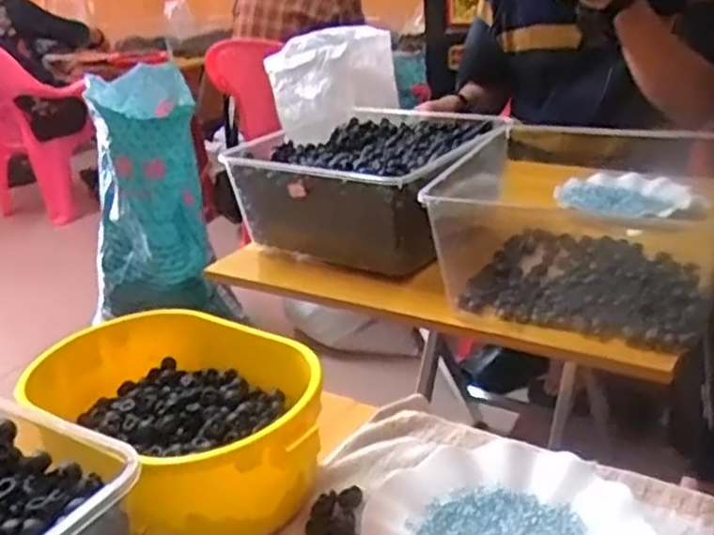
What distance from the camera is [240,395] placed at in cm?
60.6

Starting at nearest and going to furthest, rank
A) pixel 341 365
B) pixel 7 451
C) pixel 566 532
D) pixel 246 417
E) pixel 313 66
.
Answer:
pixel 7 451 → pixel 566 532 → pixel 246 417 → pixel 313 66 → pixel 341 365

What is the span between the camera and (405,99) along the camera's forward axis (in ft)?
6.31

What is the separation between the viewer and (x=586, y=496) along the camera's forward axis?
0.54 m

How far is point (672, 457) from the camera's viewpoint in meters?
1.37

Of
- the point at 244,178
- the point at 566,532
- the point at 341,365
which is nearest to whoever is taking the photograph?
the point at 566,532

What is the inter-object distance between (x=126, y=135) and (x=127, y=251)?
300mm

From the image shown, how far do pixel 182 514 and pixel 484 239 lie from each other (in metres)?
0.66

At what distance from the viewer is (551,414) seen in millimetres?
1379

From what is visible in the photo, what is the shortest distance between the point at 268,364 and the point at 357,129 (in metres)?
0.62

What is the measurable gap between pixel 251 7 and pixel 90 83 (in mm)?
591

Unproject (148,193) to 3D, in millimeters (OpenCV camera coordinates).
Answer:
(-446, -158, 1610)

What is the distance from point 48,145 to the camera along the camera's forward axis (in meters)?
2.73

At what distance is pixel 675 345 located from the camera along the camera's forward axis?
0.74m

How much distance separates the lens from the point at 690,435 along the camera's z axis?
133.0 cm

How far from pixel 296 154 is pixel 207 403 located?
54.4 centimetres

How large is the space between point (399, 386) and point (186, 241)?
1.949ft

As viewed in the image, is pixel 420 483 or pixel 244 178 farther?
pixel 244 178

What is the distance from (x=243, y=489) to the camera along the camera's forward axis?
48.2 centimetres

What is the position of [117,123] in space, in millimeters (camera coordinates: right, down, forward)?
(-485, -292, 1524)

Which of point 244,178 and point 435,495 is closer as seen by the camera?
point 435,495

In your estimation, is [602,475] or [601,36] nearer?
[602,475]

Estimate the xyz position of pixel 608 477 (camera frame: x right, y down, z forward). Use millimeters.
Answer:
(187, 156, 559)
